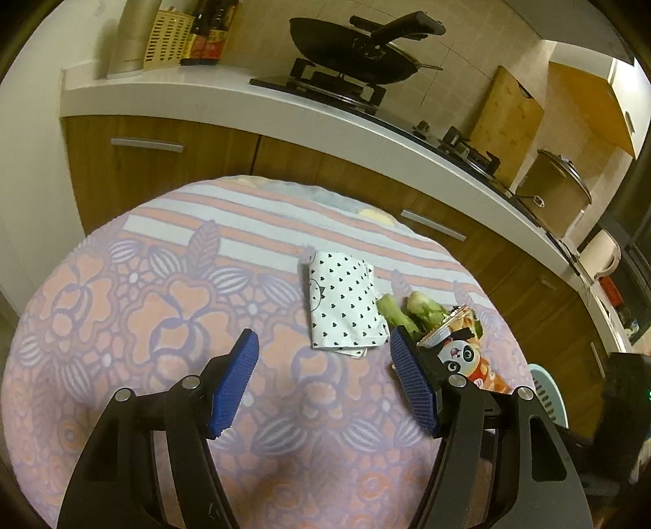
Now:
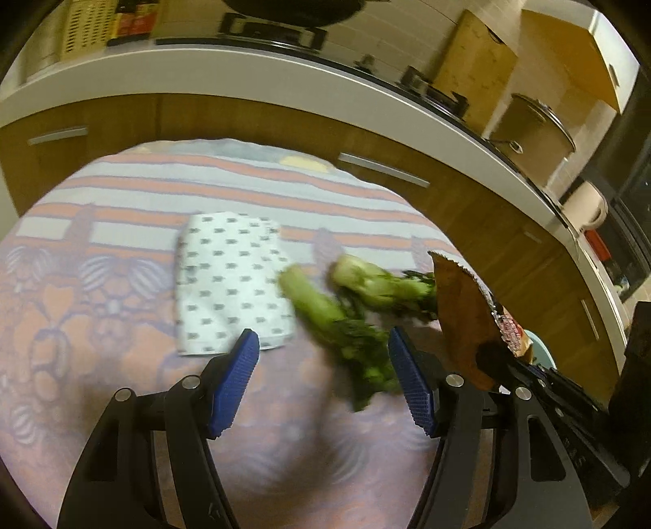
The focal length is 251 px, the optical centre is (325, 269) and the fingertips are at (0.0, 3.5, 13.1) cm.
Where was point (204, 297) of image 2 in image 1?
[332, 308]
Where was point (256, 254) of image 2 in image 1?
[363, 283]
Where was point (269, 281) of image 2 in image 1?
[373, 303]
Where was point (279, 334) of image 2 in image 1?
[381, 336]
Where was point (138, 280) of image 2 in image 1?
[273, 292]
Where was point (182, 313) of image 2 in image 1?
[316, 318]
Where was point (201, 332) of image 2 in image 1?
[331, 332]
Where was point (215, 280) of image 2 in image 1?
[338, 297]
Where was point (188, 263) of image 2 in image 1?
[320, 284]
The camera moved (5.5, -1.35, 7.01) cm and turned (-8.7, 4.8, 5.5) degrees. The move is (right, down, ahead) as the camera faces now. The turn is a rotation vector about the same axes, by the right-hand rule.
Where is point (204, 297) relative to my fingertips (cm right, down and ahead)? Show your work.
Same point in image 1: (332, 308)
Lens distortion: too large to triangulate
Depth ≈ 12.1 cm
Right of the camera ≈ -6.4 cm
Down from the camera ≈ 1.5 cm
From the fingertips = (right, down, depth) − fingertips = (-6.4, 1.5, 12.1) − (0.0, 3.5, 13.1) = (-6.4, -2.0, -1.0) cm
Between the fingers? no
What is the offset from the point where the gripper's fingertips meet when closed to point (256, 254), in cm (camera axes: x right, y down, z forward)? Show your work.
Same point in image 1: (363, 283)
Lens distortion: small
With the camera's turn undone = (363, 283) rotated by (8.7, -4.8, -5.5) degrees = (341, 242)
Parallax in x = 341 − 256 = 85 px
Pixels from centre = 341 − 325 = 16 px
Depth = (focal length × move right − pixels from centre × move ahead) ÷ parallax = (251 × 5.5 − 16 × 7.01) ÷ 85 = (1380.5 − 112.16) ÷ 85 = 1268.34 ÷ 85 = 14.9 cm
Right of the camera = (x − centre x) × depth ÷ focal length = (256 − 325) × 14.9 ÷ 251 = -4.1 cm
Down from the camera = (y − centre y) × depth ÷ focal length = (254 − 269) × 14.9 ÷ 251 = -0.9 cm
From the fingertips = (right, down, depth) − fingertips = (-4.1, -0.9, 14.9) − (0.0, 3.5, 13.1) = (-4.1, -4.4, 1.8) cm
Between the fingers? no
